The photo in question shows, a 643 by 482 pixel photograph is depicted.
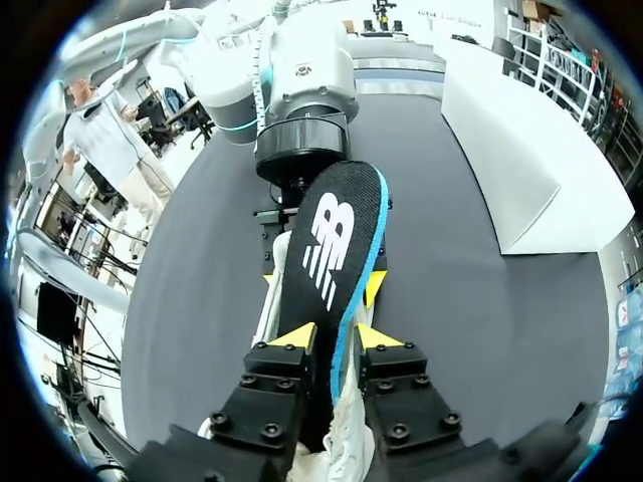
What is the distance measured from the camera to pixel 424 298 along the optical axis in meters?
0.21

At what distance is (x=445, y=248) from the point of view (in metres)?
0.23

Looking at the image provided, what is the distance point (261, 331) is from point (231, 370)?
13.1 centimetres

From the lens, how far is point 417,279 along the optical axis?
0.23 m

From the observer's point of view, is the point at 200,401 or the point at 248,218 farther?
the point at 248,218

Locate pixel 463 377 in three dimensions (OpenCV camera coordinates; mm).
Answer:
(135, 138, 163)

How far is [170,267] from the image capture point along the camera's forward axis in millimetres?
299

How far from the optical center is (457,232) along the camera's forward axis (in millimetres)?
242

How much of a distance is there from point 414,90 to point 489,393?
695 millimetres

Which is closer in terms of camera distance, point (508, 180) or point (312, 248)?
point (312, 248)

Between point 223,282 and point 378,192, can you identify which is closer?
point 378,192

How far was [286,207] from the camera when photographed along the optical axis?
0.664 feet

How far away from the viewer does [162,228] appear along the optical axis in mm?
360

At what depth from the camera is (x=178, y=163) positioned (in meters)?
2.21

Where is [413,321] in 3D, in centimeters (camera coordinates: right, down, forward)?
(8.1, 7.9, 20.4)

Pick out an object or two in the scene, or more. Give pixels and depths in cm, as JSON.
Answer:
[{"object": "insole", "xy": [336, 252], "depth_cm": 10.4}]

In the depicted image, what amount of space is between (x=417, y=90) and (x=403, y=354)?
66.6 centimetres

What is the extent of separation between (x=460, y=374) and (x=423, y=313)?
84 mm
